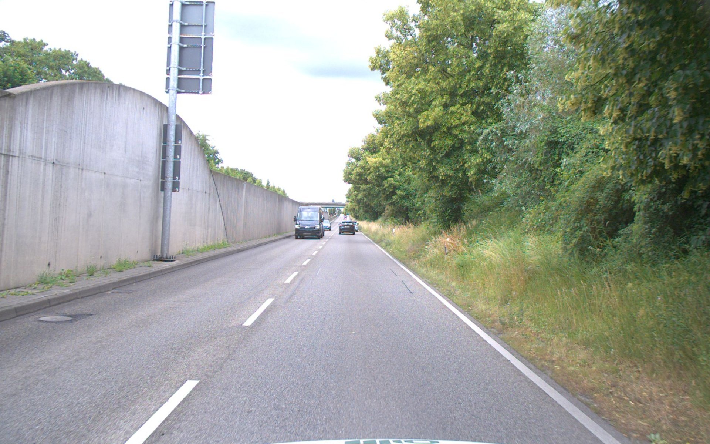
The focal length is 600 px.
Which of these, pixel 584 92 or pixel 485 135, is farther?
pixel 485 135

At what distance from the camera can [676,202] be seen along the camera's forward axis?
365 inches

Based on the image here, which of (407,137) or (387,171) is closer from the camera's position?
(407,137)

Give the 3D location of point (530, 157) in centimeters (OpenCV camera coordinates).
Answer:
(459, -158, 1612)

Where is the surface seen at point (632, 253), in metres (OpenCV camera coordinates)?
(3.94, 0.48, 8.67)

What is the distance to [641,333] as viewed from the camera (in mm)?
6756

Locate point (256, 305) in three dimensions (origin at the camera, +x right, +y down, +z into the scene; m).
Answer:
(-1.87, 1.49, 10.68)

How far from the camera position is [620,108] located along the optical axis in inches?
257

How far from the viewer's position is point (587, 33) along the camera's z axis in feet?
17.4

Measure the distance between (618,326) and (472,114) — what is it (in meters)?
14.7

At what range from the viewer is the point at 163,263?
17.5m

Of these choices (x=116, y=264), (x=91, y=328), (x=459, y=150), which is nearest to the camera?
(x=91, y=328)

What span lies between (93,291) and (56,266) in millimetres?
1435

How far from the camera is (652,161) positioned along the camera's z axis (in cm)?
630

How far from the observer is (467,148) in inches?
843

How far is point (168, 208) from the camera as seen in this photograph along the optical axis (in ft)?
60.7

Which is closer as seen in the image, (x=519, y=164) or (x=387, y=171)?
(x=519, y=164)

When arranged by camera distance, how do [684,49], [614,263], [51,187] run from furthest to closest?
[51,187] > [614,263] > [684,49]

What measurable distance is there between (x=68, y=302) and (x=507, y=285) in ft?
26.1

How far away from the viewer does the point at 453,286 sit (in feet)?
45.2

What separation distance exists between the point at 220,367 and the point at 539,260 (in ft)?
22.2

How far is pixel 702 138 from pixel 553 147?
392 inches

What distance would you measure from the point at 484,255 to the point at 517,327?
6.04m
